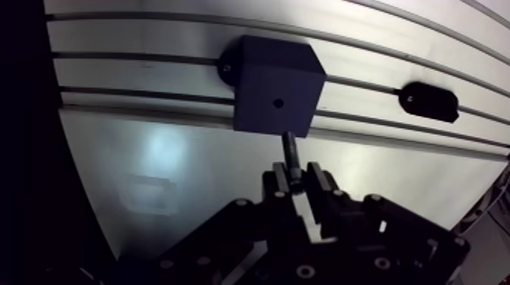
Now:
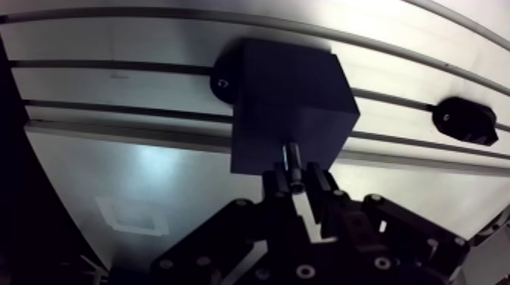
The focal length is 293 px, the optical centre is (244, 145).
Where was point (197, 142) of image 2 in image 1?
[206, 121]
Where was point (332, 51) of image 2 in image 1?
[309, 45]
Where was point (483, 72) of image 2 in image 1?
[440, 60]
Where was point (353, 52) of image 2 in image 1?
[326, 46]
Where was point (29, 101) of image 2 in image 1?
[64, 88]
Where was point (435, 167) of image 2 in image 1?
[408, 146]
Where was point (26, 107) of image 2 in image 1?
[62, 93]
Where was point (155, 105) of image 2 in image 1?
[173, 90]
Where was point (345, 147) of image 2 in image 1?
[325, 126]
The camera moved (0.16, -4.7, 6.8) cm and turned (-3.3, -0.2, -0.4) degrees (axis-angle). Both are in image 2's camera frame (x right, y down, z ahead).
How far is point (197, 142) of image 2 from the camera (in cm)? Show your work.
In image 1: (206, 121)
Lens distortion: small
Without the rotation = (206, 121) rotated by (3.3, 0.2, 0.4) degrees = (207, 104)
Parallax in y = 104 - 142 = -38 px
Pixels from centre = 104 - 145 = -41 px
Depth = (focal length · move down - pixels from centre · move ahead) / parallax = (293 · (-4.7) - (-41) · 6.8) / (-38) = (-1377.1 - (-278.8)) / (-38) = -1098.3 / (-38) = 28.9 cm
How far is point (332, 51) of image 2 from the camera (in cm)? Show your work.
In image 1: (309, 45)
Lens distortion: too large to triangulate
Depth by eye ≈ 22.0 cm
